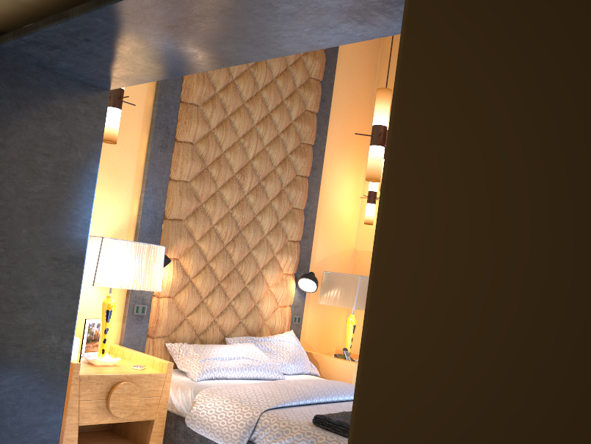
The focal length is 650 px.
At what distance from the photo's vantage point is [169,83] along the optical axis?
188 inches

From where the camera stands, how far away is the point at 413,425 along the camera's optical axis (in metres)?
0.49

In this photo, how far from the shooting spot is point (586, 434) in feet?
1.34

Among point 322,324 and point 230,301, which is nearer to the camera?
point 230,301

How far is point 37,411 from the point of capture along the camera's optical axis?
2.86 meters

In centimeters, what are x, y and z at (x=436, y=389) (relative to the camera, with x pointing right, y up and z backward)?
(10, -12, -48)

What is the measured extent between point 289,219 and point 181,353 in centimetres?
161

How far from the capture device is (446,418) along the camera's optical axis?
47 cm

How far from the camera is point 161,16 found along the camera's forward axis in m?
2.07

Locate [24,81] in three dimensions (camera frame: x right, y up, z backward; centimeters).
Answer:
(-117, 60, -278)

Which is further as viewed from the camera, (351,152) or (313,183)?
(351,152)

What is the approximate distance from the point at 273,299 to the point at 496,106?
5.20 meters

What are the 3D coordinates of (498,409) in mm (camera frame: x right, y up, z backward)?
(139, -128, -447)

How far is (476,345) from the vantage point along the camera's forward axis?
465mm

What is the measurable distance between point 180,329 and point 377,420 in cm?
453

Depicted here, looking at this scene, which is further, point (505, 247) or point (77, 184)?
point (77, 184)

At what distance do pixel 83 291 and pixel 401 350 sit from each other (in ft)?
13.7

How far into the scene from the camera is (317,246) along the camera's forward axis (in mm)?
6152

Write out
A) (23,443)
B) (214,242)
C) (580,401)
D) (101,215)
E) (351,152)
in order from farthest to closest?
(351,152) > (214,242) > (101,215) > (23,443) > (580,401)

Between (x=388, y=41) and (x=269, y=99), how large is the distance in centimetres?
185

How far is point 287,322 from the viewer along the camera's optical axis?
5736 mm

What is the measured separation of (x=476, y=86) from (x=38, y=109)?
105 inches

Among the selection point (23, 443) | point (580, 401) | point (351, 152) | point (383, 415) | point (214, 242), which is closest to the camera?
point (580, 401)
